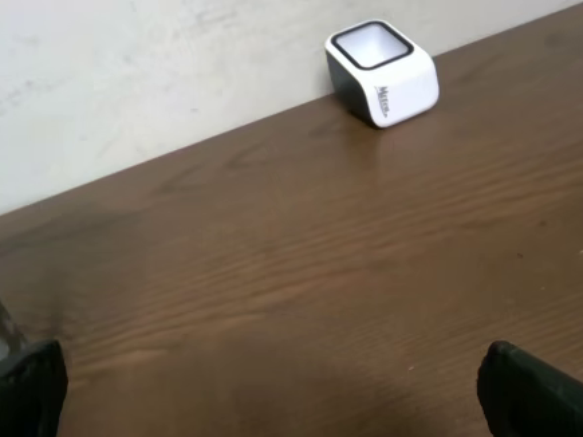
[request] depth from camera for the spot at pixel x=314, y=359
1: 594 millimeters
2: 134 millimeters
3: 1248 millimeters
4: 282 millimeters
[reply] 4
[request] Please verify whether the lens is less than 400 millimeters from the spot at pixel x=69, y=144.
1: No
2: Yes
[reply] 1
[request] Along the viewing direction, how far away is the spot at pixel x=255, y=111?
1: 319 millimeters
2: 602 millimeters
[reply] 2
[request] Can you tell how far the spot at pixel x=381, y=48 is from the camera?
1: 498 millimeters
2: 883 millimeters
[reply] 1
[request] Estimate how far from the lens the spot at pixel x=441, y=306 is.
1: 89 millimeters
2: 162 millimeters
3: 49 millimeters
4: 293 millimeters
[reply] 4
